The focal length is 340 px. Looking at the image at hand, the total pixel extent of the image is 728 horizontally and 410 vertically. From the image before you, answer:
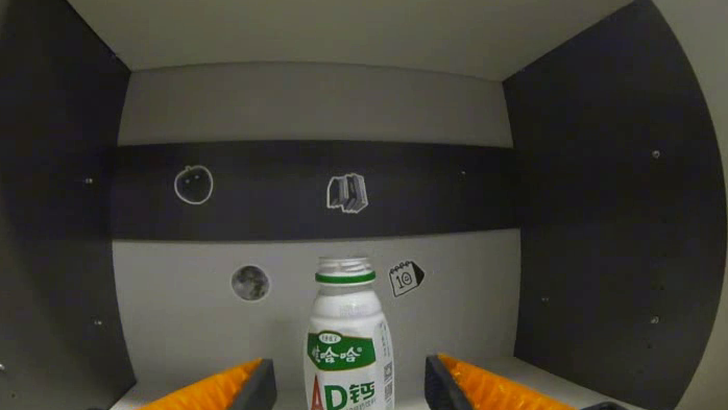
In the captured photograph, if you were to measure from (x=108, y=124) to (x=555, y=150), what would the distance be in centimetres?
50.6

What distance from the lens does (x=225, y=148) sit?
1.108 feet

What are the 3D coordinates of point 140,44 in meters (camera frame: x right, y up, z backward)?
(-0.240, 0.199, -0.263)

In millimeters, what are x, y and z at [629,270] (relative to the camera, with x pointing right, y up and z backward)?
(246, -68, -231)

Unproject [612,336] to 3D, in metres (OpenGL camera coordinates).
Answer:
(0.247, -0.146, -0.237)

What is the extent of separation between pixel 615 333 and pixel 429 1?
397 mm

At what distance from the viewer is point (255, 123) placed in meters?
0.348

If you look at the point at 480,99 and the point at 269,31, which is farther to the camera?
the point at 480,99

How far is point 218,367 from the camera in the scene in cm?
31.4

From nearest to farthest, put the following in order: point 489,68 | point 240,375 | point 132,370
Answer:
point 240,375
point 132,370
point 489,68

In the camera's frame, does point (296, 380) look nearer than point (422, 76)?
Yes

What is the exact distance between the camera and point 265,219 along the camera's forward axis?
13.40 inches

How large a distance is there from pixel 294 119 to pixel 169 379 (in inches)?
15.14

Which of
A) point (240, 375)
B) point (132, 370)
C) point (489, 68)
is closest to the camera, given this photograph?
point (240, 375)

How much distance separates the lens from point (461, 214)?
1.269ft

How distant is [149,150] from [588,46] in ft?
1.634

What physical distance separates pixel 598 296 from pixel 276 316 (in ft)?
1.119

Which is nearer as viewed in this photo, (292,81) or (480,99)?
(292,81)

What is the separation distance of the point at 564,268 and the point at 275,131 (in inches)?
14.48

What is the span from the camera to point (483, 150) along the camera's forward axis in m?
0.401

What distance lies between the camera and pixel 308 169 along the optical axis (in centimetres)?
35.5

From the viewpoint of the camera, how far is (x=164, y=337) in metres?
0.304

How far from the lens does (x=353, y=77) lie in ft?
1.239
